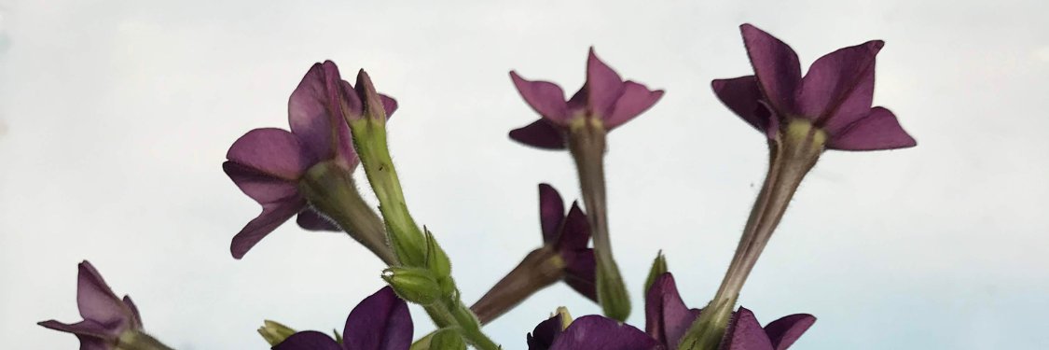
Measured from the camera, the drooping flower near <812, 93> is 323 mm away.
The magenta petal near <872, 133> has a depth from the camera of 329 mm.
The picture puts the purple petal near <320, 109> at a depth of 328 mm.
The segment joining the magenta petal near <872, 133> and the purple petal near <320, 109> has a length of 117 mm.
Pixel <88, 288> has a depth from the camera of 335 mm.
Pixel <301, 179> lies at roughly 339 mm from the camera.
